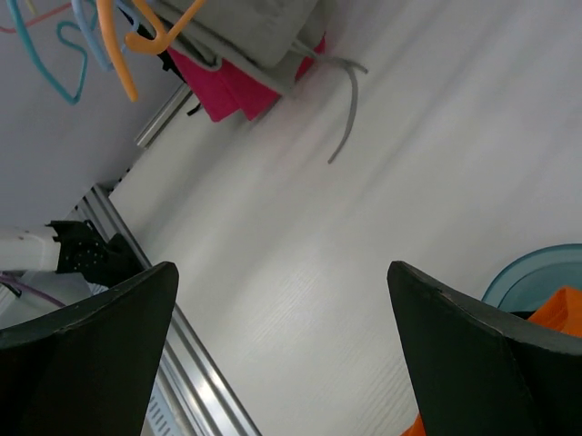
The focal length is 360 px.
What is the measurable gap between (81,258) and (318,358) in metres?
0.402

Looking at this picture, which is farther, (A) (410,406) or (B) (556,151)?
(B) (556,151)

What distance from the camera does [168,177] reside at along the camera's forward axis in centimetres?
72.8

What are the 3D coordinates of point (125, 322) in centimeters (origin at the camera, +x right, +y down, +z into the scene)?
(-4.8, 2.9, 10.2)

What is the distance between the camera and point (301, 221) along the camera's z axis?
1.748 ft

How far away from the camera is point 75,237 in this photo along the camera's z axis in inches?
21.78

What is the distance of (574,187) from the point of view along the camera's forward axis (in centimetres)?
38.4

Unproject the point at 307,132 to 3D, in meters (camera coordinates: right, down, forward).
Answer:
(0.028, -0.149, 0.596)

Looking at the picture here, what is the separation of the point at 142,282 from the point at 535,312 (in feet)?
0.993

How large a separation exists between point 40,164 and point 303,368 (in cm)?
70.5

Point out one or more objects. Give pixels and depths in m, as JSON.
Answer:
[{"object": "grey trousers", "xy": [259, 31], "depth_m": 0.507}]

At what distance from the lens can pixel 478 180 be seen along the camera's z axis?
0.434 meters

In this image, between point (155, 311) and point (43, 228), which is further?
point (43, 228)

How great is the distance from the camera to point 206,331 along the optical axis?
0.535 meters

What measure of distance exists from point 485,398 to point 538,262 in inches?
10.94

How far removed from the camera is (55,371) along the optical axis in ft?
0.235

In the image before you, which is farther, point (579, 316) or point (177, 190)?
point (177, 190)

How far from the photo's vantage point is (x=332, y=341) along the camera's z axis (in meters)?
0.442
